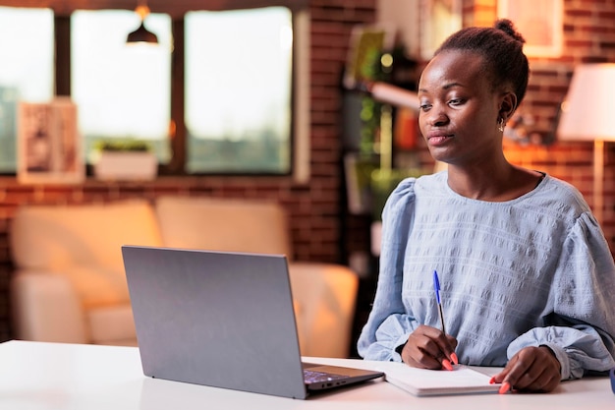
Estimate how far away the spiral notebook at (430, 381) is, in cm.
156.6
